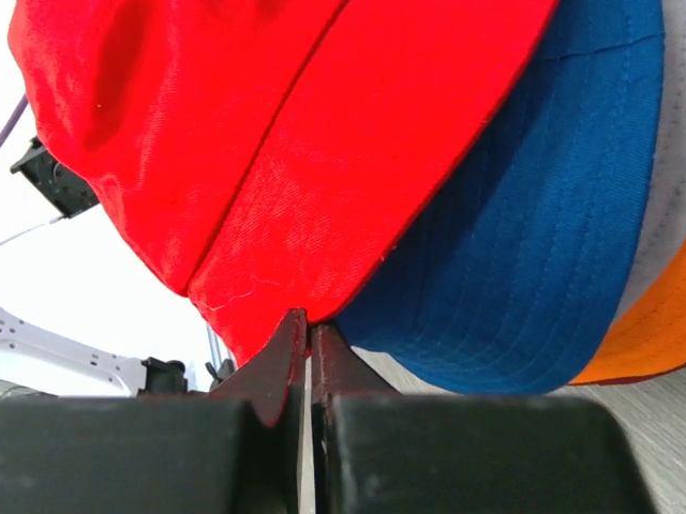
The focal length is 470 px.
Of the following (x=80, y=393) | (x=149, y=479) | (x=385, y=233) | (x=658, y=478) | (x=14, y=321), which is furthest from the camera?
(x=80, y=393)

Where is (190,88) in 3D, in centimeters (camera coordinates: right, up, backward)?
(-4.6, 5.1, -13.7)

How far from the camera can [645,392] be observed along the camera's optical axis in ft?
0.820

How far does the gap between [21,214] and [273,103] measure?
338 millimetres

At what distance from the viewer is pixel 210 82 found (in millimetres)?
136

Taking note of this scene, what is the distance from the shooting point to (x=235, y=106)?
5.36 inches

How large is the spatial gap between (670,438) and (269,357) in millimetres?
233

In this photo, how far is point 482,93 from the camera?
115 millimetres

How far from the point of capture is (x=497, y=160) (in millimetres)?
133

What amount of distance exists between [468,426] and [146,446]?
0.023m

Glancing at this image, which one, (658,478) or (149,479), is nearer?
(149,479)

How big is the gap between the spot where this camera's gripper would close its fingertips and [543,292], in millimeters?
71

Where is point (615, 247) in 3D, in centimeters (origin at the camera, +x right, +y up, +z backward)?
(7.3, 0.2, -12.8)

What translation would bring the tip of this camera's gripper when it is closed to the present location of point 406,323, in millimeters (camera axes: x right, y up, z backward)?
(32, -2, -1)

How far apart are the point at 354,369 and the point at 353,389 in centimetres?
1.1

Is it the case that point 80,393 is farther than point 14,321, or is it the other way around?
point 80,393

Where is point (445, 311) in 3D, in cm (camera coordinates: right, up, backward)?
(3.2, -1.7, -14.6)

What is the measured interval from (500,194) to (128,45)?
121 mm

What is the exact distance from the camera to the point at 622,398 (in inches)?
10.13

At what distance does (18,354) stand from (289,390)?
51.0cm

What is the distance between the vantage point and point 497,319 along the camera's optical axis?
143 millimetres

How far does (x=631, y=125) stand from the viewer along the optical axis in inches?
4.84

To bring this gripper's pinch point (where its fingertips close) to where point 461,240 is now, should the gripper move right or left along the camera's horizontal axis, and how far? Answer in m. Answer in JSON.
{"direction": "right", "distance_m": 0.046}

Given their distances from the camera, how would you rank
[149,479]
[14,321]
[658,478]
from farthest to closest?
[14,321] → [658,478] → [149,479]

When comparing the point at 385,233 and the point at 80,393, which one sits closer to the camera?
the point at 385,233

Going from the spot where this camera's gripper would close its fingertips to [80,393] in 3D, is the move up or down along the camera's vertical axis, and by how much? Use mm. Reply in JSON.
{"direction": "down", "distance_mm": 139}

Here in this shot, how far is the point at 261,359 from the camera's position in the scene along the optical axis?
98 mm
